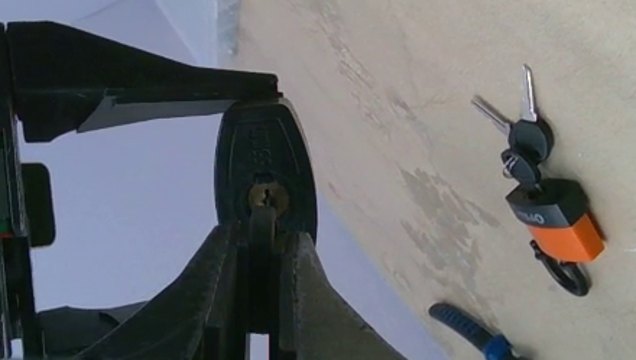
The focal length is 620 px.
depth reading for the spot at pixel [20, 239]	18.5 cm
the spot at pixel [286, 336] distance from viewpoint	8.5 cm
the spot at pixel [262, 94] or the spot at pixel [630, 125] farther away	The spot at pixel [630, 125]
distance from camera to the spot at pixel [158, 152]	83.7 cm
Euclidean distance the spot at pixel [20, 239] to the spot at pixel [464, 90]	27.4 cm
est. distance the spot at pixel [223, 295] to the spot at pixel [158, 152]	76.9 cm
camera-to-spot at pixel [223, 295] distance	9.8 cm
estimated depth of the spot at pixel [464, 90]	38.0 cm
